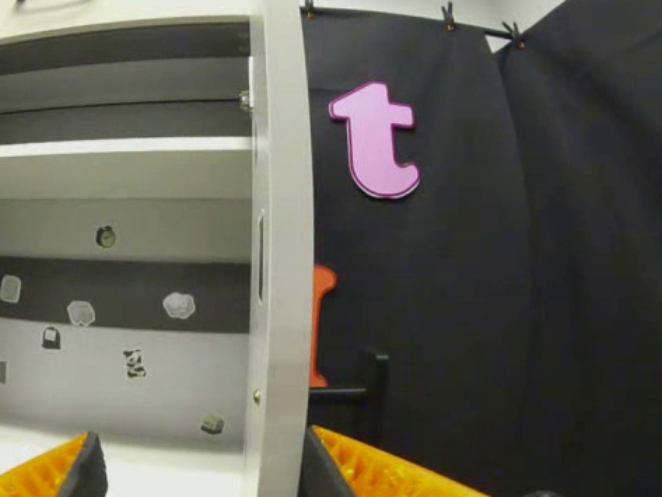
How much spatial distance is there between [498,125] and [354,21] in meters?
0.42

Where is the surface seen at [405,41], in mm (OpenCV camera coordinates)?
(205, -530, 942)

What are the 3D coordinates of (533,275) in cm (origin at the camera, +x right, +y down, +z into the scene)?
(44.5, 6.6, 90.1)

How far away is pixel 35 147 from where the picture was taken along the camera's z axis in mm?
373

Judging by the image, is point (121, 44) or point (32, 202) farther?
point (32, 202)

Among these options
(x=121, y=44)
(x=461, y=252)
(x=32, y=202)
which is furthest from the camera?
(x=461, y=252)

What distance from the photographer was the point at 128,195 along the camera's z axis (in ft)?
1.94

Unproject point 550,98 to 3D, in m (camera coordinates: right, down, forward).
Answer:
(0.526, -0.359, 0.886)

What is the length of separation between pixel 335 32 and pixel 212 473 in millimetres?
989

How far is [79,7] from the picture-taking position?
39.3 cm

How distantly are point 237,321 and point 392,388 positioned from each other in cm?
34.7

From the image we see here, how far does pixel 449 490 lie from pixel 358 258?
737 mm

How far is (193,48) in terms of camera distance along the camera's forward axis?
47.2 cm

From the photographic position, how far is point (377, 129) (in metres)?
0.88

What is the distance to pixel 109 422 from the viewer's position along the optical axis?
61.9 cm

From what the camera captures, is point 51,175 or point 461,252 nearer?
point 51,175

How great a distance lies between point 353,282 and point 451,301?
20.7 centimetres

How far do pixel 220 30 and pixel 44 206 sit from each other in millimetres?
454

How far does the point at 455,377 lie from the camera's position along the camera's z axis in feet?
2.75

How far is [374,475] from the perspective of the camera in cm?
11.8

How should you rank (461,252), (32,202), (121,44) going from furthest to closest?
(461,252) > (32,202) > (121,44)

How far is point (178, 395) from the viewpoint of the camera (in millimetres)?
648
